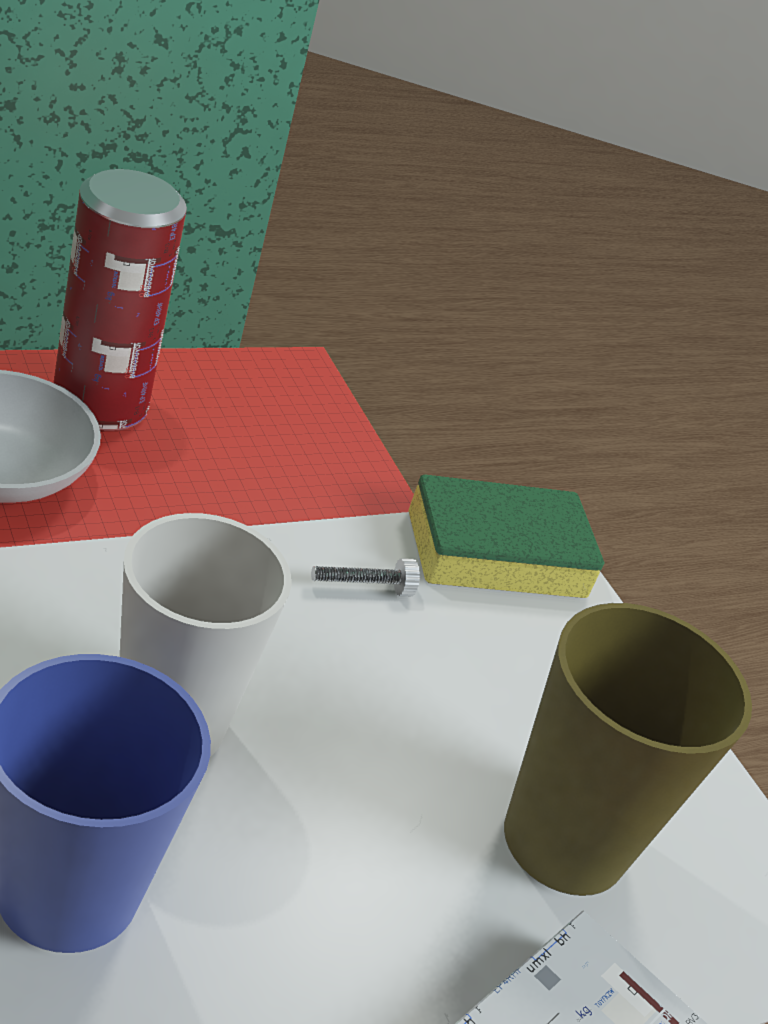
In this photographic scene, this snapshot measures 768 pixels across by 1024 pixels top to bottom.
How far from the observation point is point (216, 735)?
1.942ft

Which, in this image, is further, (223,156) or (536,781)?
(223,156)

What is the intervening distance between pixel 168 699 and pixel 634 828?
19.5 centimetres

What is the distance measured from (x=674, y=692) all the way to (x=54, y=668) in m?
0.260

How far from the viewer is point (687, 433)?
7.512 feet

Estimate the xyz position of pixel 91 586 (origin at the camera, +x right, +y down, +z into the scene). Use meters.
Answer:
(-0.139, 0.035, 0.666)

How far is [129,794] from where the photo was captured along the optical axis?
53.7 centimetres

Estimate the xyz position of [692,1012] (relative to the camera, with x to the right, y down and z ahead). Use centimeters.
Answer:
(11.8, 19.1, 53.4)

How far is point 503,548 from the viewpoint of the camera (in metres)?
0.727

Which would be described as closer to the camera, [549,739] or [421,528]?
[549,739]

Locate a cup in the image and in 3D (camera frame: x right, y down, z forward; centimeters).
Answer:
(606, 769), at (8.6, 9.9, 53.9)

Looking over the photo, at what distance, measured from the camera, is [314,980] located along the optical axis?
1.753 feet

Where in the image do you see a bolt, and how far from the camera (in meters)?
(397,576), 0.711 meters

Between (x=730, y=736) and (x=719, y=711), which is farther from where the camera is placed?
(x=719, y=711)

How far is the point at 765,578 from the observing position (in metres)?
2.032

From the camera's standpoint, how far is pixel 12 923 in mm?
513

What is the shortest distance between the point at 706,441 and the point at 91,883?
192.7 centimetres

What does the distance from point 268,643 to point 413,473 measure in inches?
53.08

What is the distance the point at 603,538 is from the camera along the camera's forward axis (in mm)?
2005
